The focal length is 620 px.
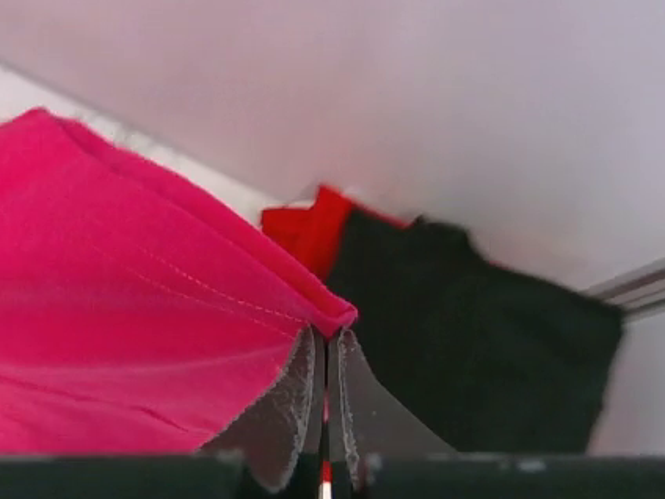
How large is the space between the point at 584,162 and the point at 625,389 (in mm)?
193

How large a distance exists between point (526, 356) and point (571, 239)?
0.114 m

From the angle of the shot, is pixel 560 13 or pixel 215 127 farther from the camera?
pixel 215 127

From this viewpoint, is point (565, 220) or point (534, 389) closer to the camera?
point (534, 389)

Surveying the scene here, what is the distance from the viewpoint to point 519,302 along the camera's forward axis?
451 mm

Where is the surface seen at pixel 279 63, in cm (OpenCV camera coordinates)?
(-3.5, -12.5, 41.6)

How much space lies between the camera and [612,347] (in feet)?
1.416

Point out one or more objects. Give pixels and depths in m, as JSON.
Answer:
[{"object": "folded black t-shirt", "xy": [480, 339], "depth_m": 0.440}]

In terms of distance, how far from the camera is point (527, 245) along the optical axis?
0.514 m

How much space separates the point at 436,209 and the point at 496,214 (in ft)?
0.159

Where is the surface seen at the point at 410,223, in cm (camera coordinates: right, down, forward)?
(6.7, -2.2, 53.3)

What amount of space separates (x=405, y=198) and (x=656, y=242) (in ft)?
0.642

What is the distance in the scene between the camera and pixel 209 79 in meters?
0.449

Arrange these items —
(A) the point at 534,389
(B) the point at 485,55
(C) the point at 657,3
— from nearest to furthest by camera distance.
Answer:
1. (C) the point at 657,3
2. (B) the point at 485,55
3. (A) the point at 534,389

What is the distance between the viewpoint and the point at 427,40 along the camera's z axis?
366 millimetres

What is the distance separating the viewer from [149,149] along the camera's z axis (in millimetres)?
531

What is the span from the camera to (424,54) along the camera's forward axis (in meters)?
0.376

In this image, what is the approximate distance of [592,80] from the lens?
357 millimetres
